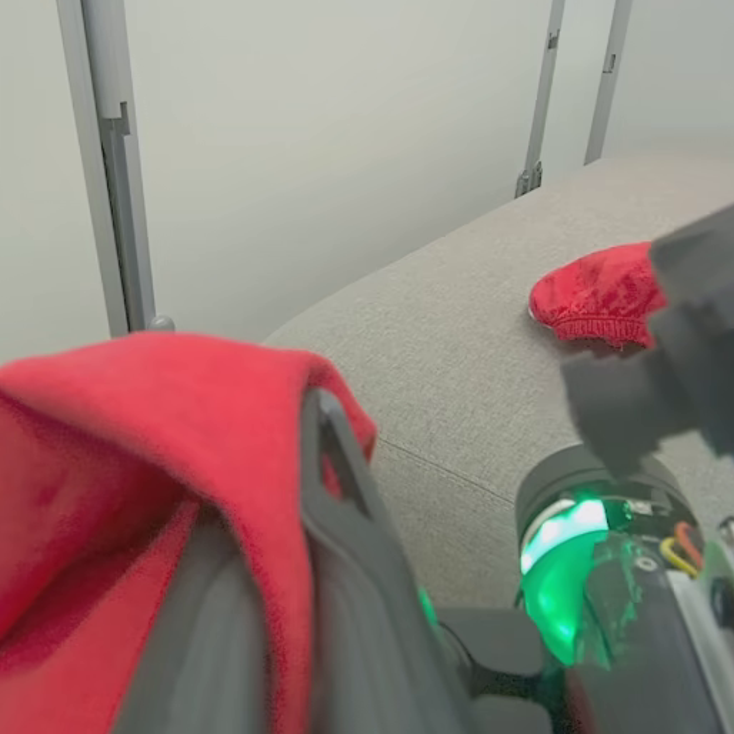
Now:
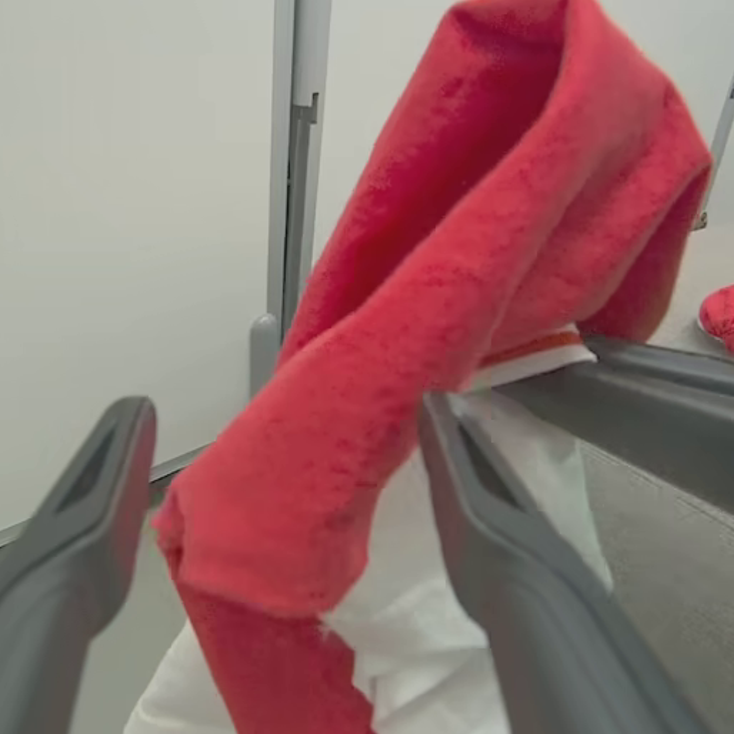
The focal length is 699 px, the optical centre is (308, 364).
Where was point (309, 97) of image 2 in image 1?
[116, 107]
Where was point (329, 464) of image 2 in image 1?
moved
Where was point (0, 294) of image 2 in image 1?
out of view
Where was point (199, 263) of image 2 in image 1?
[22, 304]
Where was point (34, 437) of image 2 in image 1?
out of view
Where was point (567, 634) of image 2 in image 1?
on the gripper
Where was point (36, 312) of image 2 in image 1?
out of view
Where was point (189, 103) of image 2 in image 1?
out of view
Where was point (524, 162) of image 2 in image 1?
moved
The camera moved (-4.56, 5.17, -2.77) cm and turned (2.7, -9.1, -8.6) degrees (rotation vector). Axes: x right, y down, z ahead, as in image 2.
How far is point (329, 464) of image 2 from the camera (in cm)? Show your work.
In image 1: it moved, so can't triangulate
Depth ≈ 10.8 cm
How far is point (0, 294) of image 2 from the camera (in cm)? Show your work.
In image 1: out of view, so can't triangulate
Depth ≈ 64.8 cm
